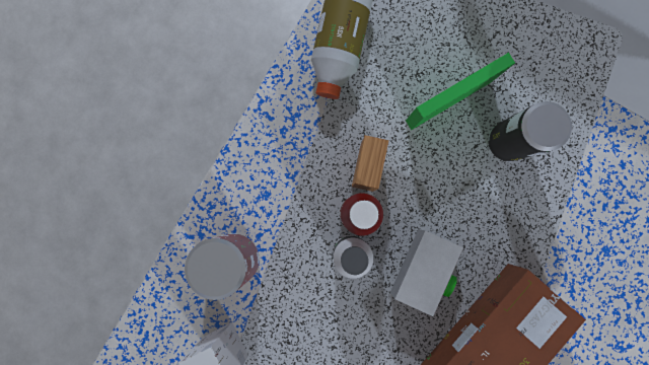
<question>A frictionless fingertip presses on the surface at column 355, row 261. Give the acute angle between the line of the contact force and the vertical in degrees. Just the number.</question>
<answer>0</answer>
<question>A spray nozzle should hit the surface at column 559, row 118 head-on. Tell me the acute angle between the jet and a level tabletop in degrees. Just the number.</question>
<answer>90</answer>
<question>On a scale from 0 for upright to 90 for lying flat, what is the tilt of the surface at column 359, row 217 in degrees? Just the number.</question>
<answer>90</answer>
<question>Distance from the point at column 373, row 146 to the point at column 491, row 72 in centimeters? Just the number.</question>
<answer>15.6</answer>
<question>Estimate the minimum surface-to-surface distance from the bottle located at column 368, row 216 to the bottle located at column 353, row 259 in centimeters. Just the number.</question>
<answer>0.4</answer>
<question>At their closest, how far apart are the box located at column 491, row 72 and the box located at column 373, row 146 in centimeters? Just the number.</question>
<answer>4.5</answer>
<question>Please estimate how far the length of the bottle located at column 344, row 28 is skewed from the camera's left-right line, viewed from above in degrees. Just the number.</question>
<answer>77</answer>
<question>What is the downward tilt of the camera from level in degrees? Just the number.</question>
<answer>87</answer>
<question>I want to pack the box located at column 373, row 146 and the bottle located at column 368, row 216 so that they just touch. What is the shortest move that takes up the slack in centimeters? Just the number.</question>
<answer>0.8</answer>
